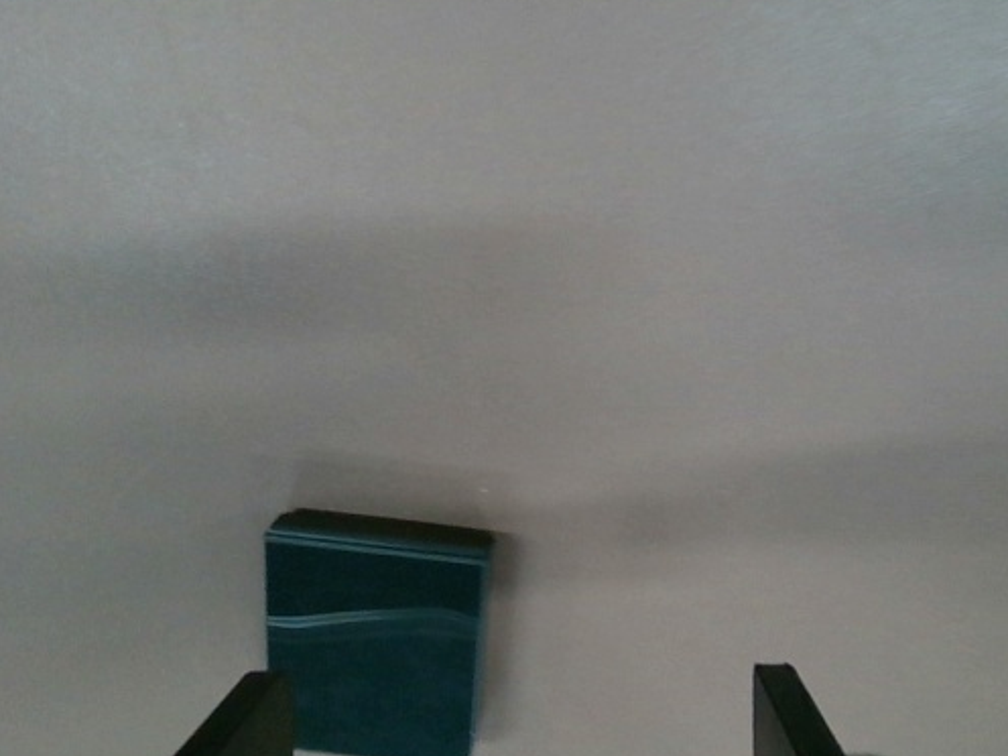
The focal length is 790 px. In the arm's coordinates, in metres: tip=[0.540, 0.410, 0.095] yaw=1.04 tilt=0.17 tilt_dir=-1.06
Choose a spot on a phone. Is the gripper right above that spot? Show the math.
Phone: pixel (379, 639)
Going straight down, the gripper lands at: (562, 506)
Gap right in the picture ~ -0.058 m
Gap up in the picture ~ -0.040 m
Picture right, in the arm's axes = (cos(yaw), sin(yaw)) = (cos(1.04), sin(1.04)) = (0.506, 0.862)
Picture up, in the arm's axes = (-sin(yaw), cos(yaw)) = (-0.862, 0.506)
Move = gap right * picture right + gap up * picture up = -0.058 * (0.506, 0.862) + (-0.040) * (-0.862, 0.506) = (0.005, -0.070) m
Goal = tip + move = (0.540, 0.410) + (0.005, -0.070) = (0.545, 0.340) m
Distance to move = sqrt(0.005**2 + (-0.070)**2) = 0.070 m
Lined up (within 0.02 m)? 0.070 >= 0.02, so no
